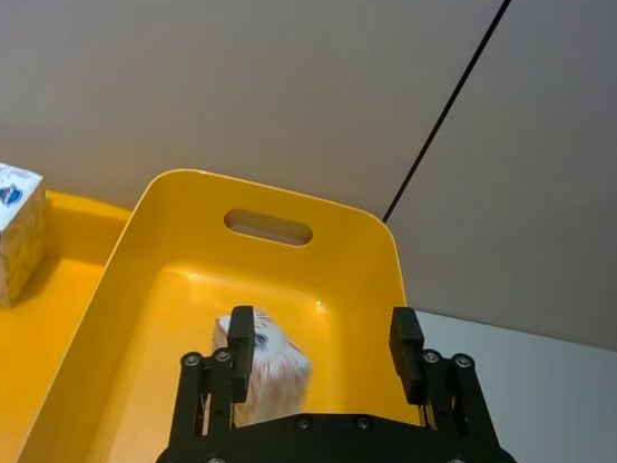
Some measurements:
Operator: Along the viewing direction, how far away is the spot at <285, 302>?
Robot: 0.433 m
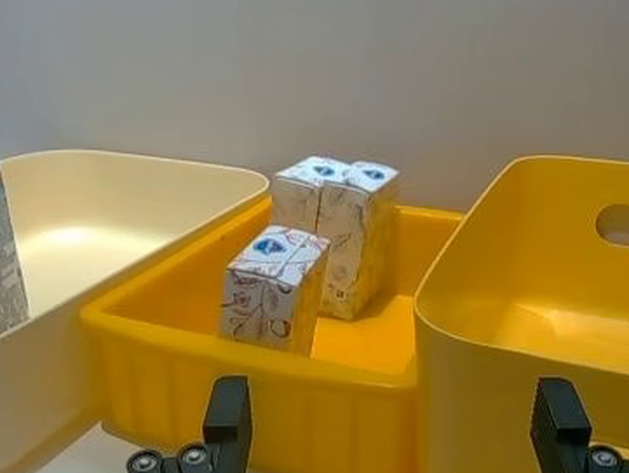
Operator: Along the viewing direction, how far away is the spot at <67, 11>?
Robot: 0.610 m
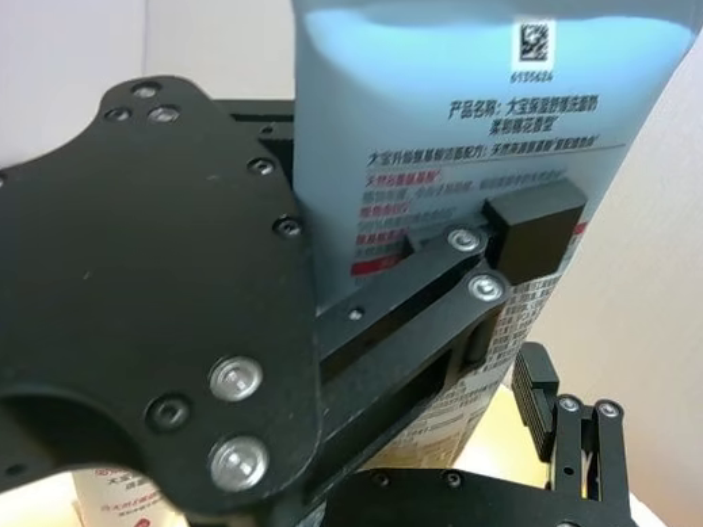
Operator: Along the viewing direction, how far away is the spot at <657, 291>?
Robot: 0.306 m
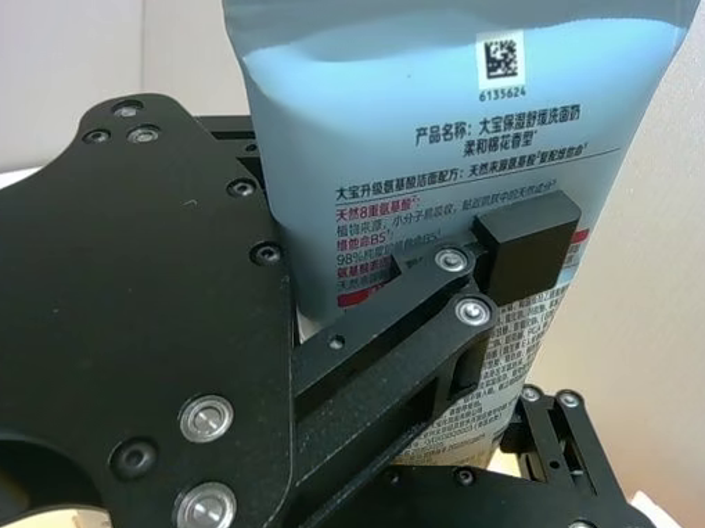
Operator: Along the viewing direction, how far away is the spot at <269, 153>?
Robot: 0.081 m
